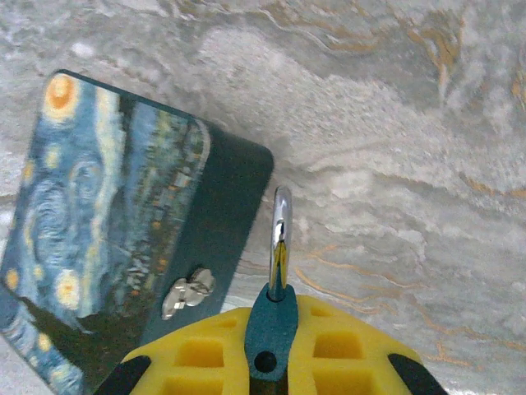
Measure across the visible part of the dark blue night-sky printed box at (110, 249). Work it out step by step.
Physical size: about 14.1 cm
Edge pixels: (15, 215), (225, 290)
Size in pixels = sqrt((225 - 15)^2 + (290 - 215)^2) = 223 px
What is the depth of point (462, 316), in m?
0.159
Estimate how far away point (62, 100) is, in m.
0.183
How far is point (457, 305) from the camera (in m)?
0.160
